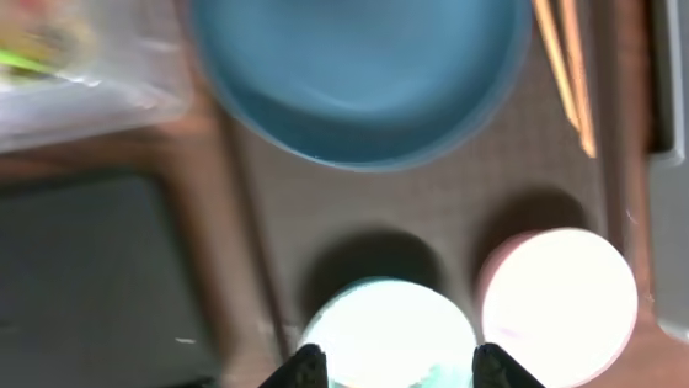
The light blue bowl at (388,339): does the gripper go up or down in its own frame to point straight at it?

down

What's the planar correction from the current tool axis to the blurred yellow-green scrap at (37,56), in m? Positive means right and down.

(-0.173, -0.060)

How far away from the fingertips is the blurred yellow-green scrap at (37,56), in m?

0.228

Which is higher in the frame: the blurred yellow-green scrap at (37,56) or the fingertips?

The blurred yellow-green scrap at (37,56).

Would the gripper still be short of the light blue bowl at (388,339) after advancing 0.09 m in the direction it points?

Yes.

